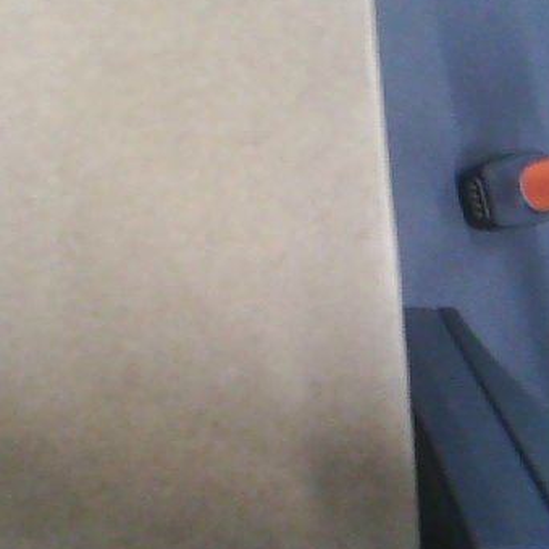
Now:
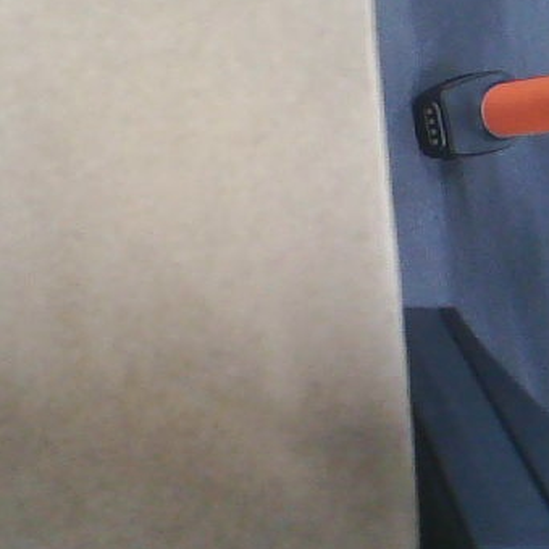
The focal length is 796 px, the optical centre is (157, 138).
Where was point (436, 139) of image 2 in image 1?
[481, 212]
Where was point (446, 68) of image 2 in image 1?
[486, 148]
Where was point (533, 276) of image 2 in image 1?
out of view
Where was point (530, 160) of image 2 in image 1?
out of view
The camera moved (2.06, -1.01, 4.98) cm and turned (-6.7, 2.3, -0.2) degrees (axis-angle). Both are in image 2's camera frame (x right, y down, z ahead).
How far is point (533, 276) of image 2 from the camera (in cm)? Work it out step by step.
In image 1: out of view, so can't triangulate
Estimated depth ≈ 42.3 cm
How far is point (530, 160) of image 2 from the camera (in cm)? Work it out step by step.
In image 1: out of view, so can't triangulate
Estimated depth ≈ 43.1 cm
